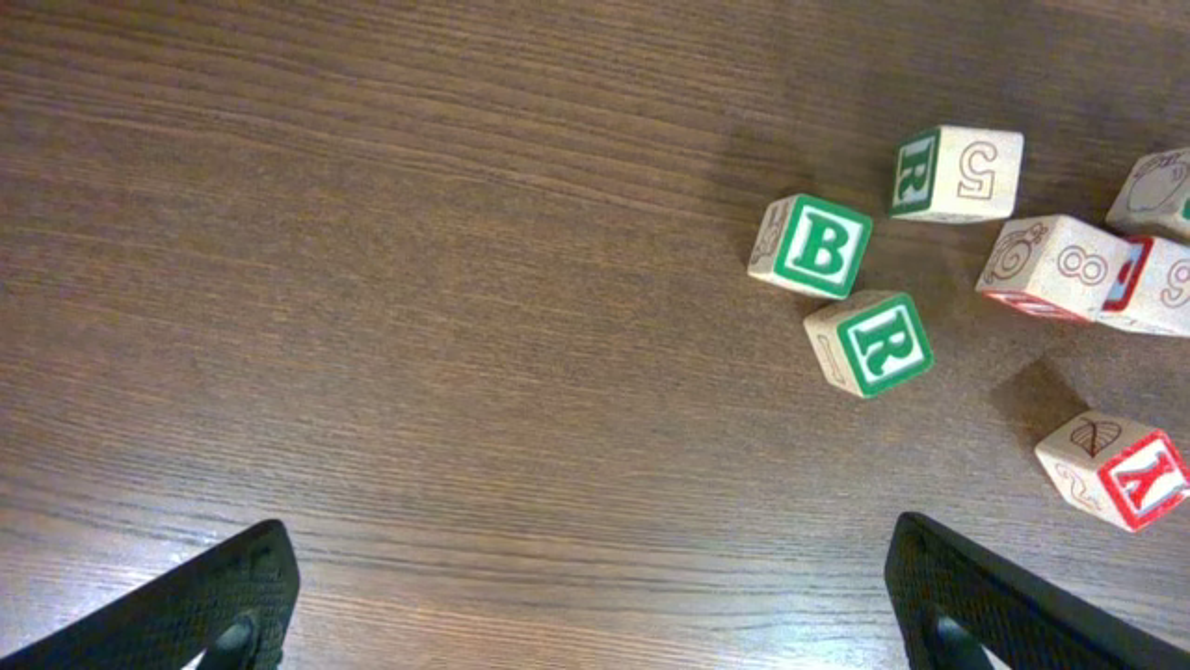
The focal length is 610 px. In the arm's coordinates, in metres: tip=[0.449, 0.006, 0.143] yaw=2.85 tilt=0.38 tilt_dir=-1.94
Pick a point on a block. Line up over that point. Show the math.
Block: pixel (956, 179)
Spot straight below the gripper: (584, 392)
Gap right in the picture ≈ 0.130 m
Gap up in the picture ≈ 0.083 m
Picture right, in the arm's axes = (cos(yaw), sin(yaw)) = (cos(2.85), sin(2.85)) = (-0.958, 0.287)
Picture up, in the arm's axes = (-sin(yaw), cos(yaw)) = (-0.287, -0.958)
Move = gap right × picture right + gap up × picture up = 0.130 × (-0.958, 0.287) + 0.083 × (-0.287, -0.958) = (-0.148, -0.042) m
Goal = tip + move = (0.449, 0.006) + (-0.148, -0.042) = (0.301, -0.036) m
Length of the move = √((-0.148)² + (-0.042)²) = 0.154 m
Lined up before moving (within 0.02 m)? 0.154 ≥ 0.02, so no
